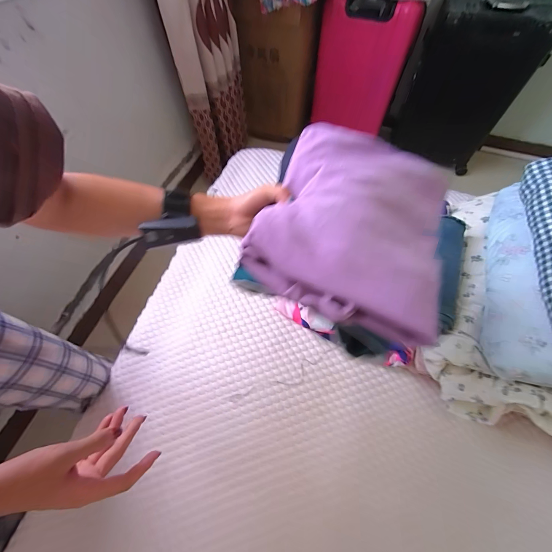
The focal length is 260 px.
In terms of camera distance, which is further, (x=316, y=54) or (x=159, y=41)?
(x=316, y=54)

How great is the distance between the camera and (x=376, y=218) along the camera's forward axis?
0.264 m

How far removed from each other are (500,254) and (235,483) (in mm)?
669

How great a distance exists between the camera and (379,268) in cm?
24.1

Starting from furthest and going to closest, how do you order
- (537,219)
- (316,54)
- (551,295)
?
(316,54), (537,219), (551,295)

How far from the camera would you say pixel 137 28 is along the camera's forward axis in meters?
0.823

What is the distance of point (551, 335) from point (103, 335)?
141.2 cm

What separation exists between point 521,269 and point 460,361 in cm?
18.7

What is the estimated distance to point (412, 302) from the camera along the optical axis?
23.1 cm

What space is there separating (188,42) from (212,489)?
4.193ft

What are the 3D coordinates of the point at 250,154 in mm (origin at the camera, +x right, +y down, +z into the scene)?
(-87, -416, 890)

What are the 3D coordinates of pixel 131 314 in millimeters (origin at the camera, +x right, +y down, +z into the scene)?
(-679, 181, 1226)

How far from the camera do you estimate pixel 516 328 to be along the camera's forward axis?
1.362 ft

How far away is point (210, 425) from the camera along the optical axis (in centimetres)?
54.7

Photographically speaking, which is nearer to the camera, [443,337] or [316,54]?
[443,337]

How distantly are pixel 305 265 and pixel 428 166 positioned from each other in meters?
0.224

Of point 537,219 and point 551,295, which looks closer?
point 551,295

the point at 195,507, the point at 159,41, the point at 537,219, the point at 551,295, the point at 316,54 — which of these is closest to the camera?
the point at 551,295

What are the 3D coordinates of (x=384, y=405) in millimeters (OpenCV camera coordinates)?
(232, 277, 556)

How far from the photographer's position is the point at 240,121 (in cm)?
131.7

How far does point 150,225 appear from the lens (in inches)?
12.27

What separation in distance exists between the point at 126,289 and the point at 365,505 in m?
1.200

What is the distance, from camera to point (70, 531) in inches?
18.86
